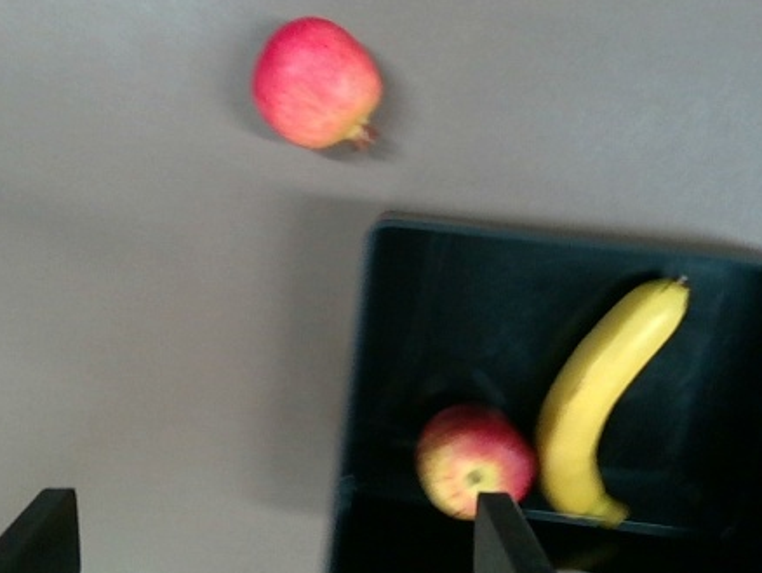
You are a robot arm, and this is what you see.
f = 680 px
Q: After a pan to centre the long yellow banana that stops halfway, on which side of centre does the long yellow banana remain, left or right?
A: right
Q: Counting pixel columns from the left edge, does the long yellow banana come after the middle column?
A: yes
